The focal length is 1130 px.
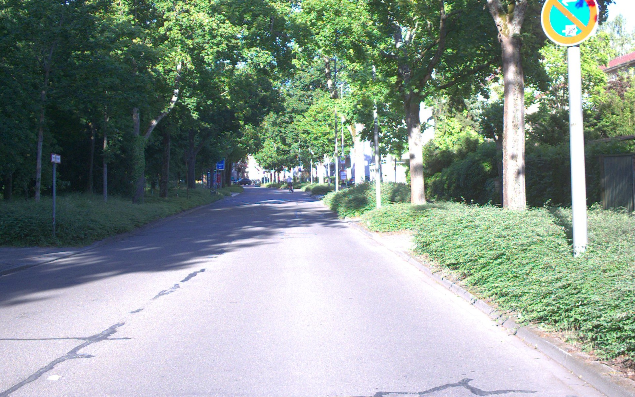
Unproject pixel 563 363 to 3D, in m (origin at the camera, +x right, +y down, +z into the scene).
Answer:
(2.05, 1.39, 9.37)

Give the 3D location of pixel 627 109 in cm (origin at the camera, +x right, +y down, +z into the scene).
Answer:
(1144, -310, 4158)

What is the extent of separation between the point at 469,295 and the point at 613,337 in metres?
5.73

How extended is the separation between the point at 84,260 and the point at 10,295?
7.00m

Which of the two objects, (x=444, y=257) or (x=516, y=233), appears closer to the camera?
(x=516, y=233)

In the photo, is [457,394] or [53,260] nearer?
[457,394]

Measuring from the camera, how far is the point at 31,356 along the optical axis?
32.8ft

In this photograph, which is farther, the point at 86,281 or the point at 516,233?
the point at 86,281

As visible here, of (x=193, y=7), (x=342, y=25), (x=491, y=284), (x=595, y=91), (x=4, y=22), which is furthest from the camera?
(x=193, y=7)

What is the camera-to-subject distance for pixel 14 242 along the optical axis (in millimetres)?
27536

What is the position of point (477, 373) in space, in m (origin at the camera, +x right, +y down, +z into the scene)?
(1.27, 1.39, 8.88)

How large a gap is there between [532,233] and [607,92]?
32706 millimetres

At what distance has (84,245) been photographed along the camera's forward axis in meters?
27.9

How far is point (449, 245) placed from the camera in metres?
17.2

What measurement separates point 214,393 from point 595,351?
3.10 m

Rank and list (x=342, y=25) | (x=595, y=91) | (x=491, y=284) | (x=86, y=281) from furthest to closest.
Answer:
1. (x=595, y=91)
2. (x=342, y=25)
3. (x=86, y=281)
4. (x=491, y=284)

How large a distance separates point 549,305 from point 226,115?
65725mm

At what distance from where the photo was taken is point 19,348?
1064cm

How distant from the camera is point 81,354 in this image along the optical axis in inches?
393

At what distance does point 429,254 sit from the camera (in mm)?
20370

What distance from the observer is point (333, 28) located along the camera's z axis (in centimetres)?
3204

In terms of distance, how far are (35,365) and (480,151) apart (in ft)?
131

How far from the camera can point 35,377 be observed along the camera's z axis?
8.94 m
